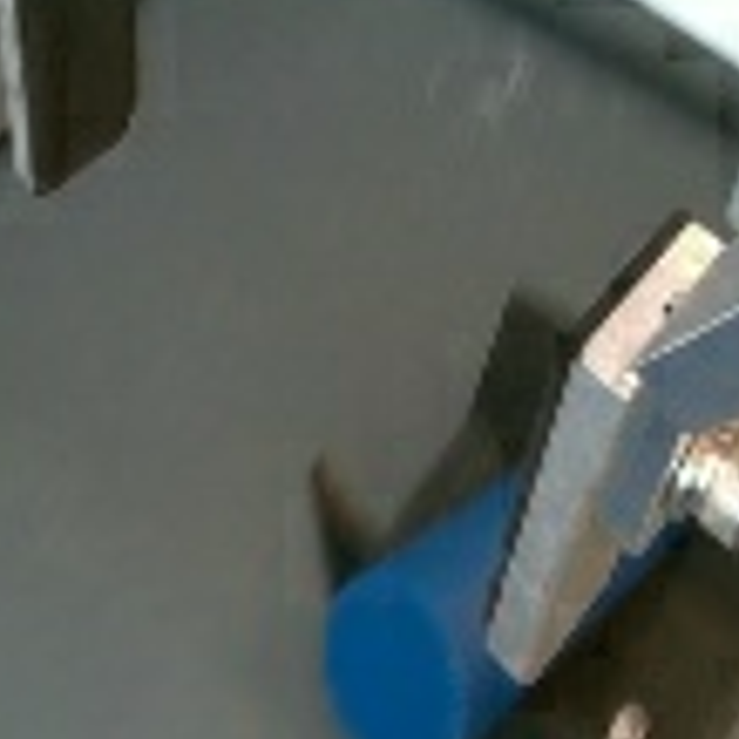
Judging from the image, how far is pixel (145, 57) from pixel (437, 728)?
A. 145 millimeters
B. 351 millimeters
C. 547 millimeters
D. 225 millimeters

B.

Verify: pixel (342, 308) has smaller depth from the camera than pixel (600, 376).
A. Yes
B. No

B.

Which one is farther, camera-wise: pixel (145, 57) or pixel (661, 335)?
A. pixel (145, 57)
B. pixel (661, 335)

A.

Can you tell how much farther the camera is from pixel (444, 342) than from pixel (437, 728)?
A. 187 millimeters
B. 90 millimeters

A.

